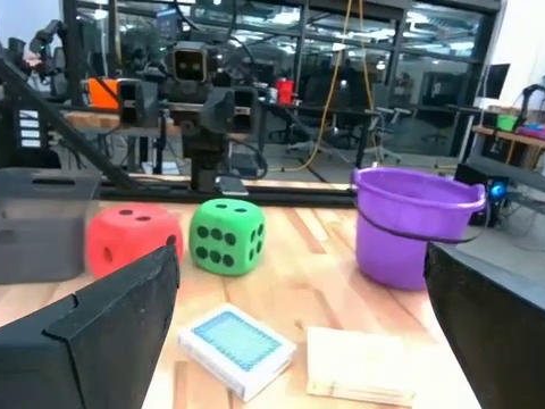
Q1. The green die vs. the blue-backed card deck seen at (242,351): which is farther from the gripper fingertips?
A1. The green die.

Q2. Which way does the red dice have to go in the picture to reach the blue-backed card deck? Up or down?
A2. Down.

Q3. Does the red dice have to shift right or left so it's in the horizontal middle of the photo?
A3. Right.

